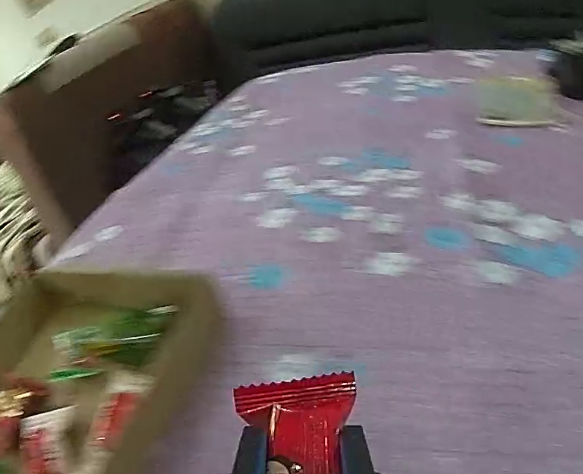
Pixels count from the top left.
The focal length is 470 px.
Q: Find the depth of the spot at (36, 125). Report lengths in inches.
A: 46.7
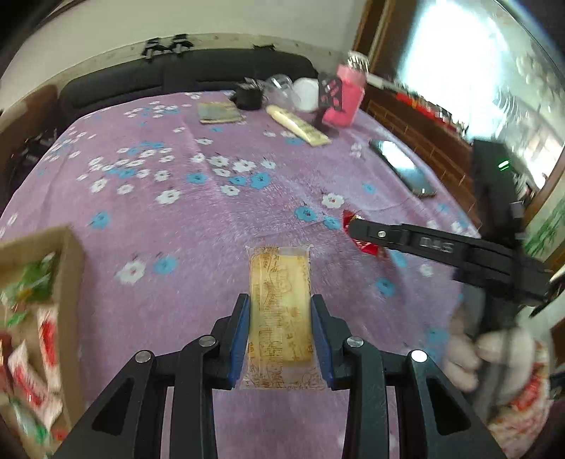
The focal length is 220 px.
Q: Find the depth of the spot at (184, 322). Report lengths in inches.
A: 5.5
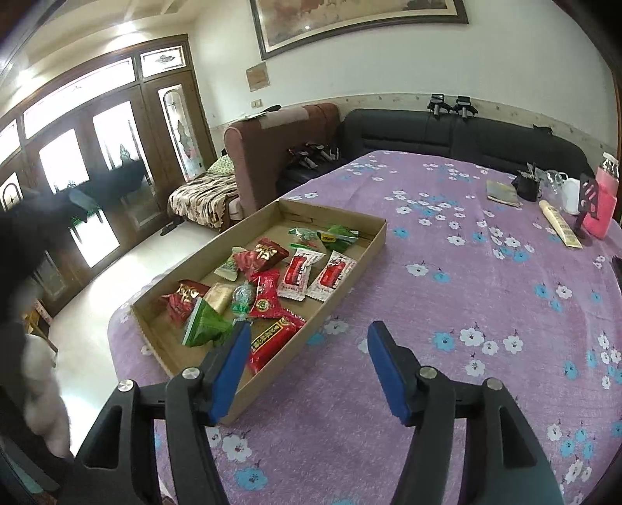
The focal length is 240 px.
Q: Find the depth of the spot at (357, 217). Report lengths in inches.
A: 12.7
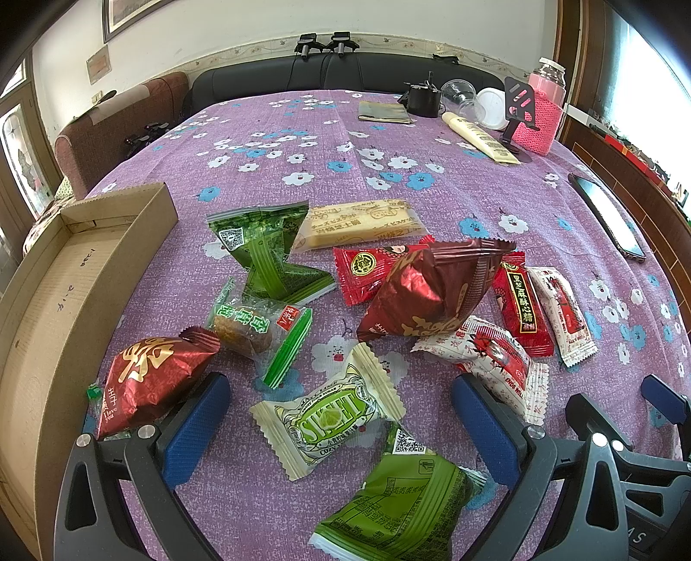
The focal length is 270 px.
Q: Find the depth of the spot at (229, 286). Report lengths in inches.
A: 5.5
